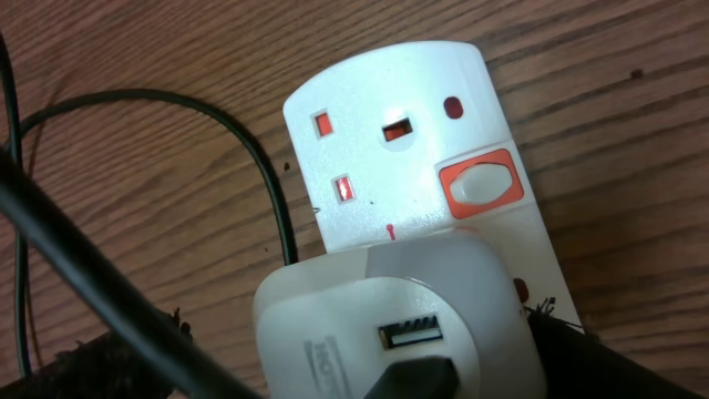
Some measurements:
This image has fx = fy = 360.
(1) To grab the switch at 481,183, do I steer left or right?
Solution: Right
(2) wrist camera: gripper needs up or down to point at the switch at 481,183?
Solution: Up
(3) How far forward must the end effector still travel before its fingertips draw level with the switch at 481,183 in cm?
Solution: Roughly 2.3 cm
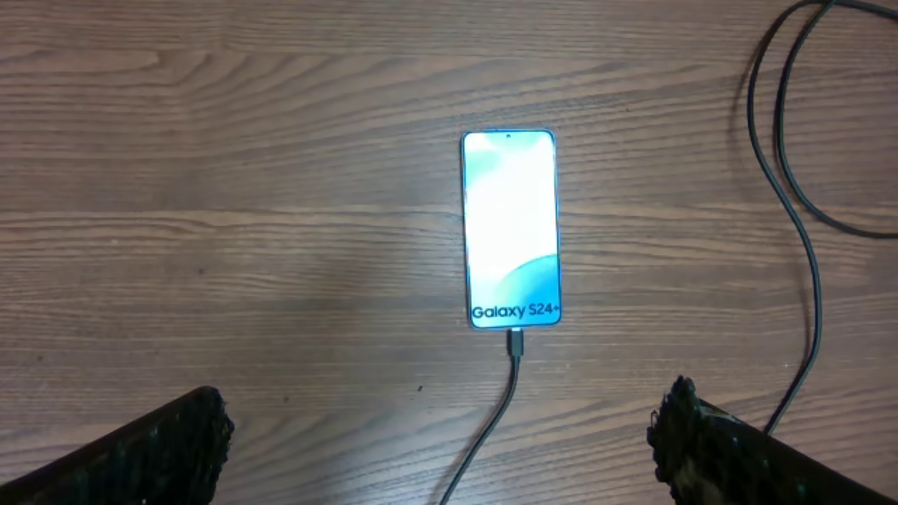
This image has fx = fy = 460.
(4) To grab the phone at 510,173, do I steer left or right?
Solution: Right
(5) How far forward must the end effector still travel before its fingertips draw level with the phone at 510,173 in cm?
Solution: Roughly 28.3 cm
